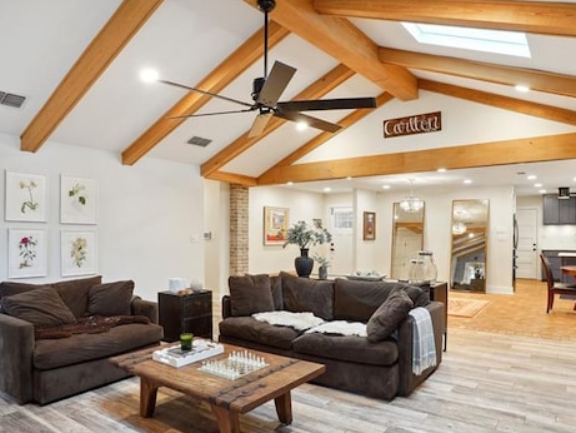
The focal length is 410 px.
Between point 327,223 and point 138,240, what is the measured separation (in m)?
5.86

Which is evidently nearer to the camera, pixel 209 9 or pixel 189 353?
pixel 189 353

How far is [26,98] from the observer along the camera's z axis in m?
4.52

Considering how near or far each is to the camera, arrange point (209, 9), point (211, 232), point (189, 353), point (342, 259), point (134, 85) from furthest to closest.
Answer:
point (342, 259) → point (211, 232) → point (134, 85) → point (209, 9) → point (189, 353)

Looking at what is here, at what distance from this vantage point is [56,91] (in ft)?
14.6

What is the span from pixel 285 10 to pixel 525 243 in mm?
10011

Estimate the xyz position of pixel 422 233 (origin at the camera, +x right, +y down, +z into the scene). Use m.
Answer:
(3.26, 0.41, 9.63)

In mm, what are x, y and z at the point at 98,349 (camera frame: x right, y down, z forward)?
(-1617, 1147, 3605)

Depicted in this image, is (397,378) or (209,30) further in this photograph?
(209,30)

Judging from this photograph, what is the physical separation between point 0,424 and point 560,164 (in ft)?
23.8

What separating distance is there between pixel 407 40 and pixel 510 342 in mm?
3729

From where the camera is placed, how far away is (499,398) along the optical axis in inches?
126

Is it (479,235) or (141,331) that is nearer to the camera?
(141,331)

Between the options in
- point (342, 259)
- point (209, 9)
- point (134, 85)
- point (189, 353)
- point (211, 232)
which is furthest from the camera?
point (342, 259)

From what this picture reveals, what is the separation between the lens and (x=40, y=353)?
10.8 ft

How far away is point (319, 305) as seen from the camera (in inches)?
177

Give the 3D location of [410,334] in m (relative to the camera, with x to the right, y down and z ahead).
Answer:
(1.01, 0.98, 3.28)

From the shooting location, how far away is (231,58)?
15.5ft

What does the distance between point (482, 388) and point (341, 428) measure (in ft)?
4.87

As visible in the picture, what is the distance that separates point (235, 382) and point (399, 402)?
1.45 metres

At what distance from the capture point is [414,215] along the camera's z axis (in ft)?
32.1

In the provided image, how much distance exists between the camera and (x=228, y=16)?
413 cm

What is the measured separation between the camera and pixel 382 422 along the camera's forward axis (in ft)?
9.37
